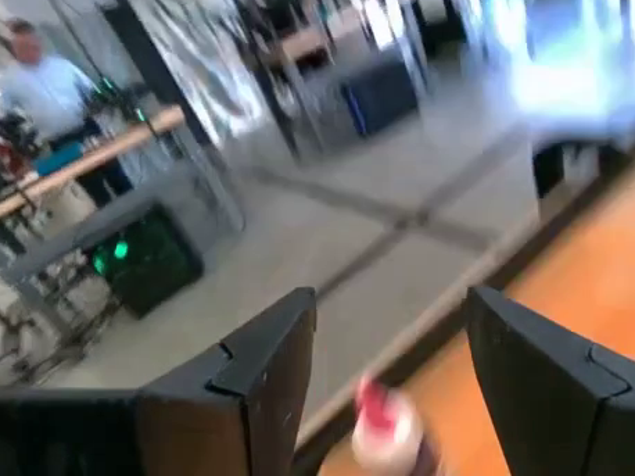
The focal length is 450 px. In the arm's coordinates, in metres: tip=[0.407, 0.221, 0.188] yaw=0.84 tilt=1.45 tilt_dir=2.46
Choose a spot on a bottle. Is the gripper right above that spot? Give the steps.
Bottle: pixel (380, 417)
Where the gripper would land: below the picture
Offset right in the picture: about -0.032 m
Offset up in the picture: about 0.048 m
Picture right, in the arm's axes = (cos(yaw), sin(yaw)) = (cos(0.84), sin(0.84)) = (0.667, 0.745)
Picture up, in the arm's axes = (-sin(yaw), cos(yaw)) = (-0.745, 0.667)
Move = offset right * picture right + offset up * picture up = -0.032 * (0.667, 0.745) + 0.048 * (-0.745, 0.667) = (-0.057, 0.008) m
New position = tip + move = (0.407, 0.221) + (-0.057, 0.008) = (0.350, 0.229) m
Distance to move = sqrt((-0.057)^2 + 0.008^2) = 0.058 m
Lined up (within 0.02 m)? 0.058 >= 0.02, so no
